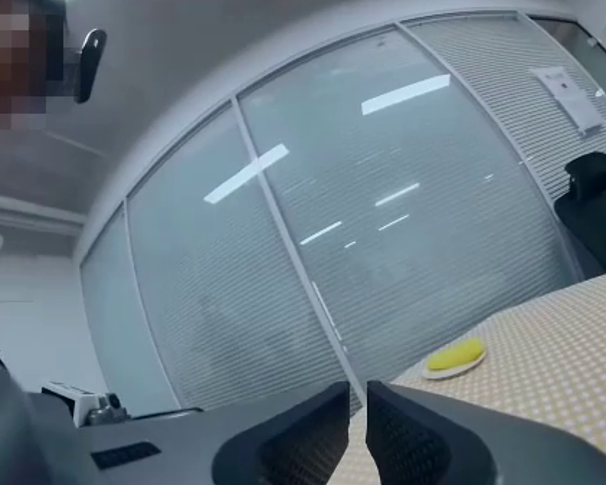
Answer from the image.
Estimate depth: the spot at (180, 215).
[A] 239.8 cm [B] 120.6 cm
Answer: B
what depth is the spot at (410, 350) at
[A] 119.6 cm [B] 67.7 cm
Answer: B
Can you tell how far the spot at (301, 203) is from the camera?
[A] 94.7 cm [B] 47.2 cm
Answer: A
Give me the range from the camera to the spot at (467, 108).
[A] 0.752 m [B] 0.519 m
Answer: A
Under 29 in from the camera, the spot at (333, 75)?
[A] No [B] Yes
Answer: A
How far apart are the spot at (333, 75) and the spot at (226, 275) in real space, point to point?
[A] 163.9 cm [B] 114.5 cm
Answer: B
